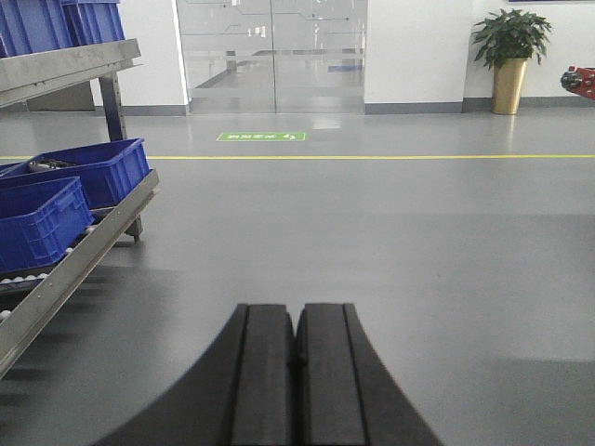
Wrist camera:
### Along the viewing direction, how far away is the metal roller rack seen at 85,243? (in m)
That's 1.37 metres.

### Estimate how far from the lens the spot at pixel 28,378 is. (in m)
That's 1.37 metres.

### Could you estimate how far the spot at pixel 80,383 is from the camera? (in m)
Its depth is about 1.34 metres.

